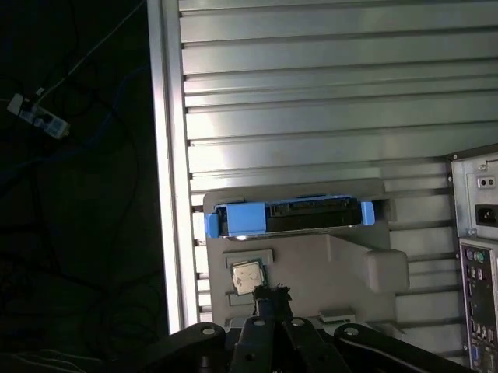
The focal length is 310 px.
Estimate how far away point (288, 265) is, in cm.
35.9
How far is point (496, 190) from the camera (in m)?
0.322
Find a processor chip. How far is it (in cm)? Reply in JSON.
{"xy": [247, 275], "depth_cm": 34.6}
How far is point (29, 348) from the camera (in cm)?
112.8
